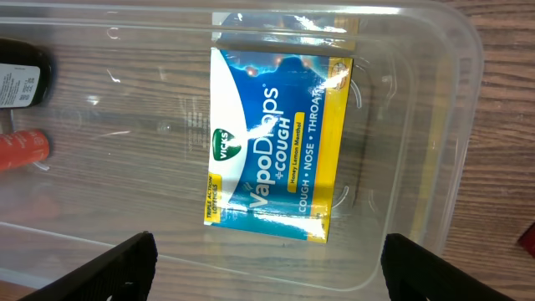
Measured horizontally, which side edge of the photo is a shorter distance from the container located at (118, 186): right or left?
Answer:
Left.
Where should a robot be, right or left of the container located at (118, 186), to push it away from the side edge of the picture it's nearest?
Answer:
Left.
